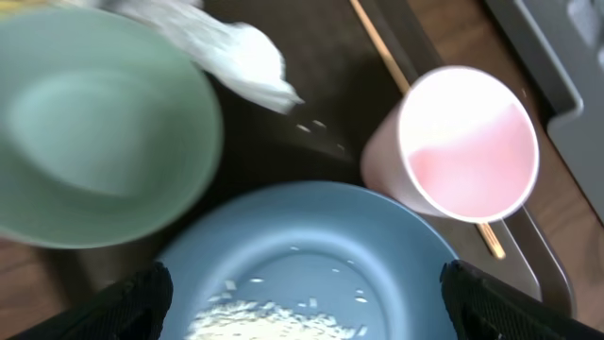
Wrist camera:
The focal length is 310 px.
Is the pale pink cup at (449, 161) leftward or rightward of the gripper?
right
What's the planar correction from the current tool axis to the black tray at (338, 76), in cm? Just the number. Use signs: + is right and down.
(2.6, -3.4)
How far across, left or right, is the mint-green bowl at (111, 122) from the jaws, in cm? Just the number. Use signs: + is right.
-12.0
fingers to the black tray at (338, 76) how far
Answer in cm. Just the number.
17.7
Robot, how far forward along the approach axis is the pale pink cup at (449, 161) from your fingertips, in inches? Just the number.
4.7
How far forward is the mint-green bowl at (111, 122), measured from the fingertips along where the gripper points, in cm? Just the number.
11.3
